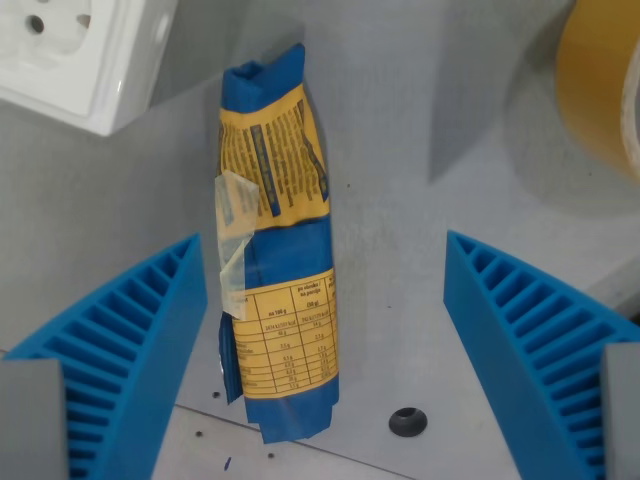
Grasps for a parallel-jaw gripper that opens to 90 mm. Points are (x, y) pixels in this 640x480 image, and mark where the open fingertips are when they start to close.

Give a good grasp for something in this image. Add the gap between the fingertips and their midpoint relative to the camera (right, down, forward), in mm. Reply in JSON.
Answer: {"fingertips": [[198, 254], [361, 247]], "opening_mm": 64, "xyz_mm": [-17, 2, 239]}

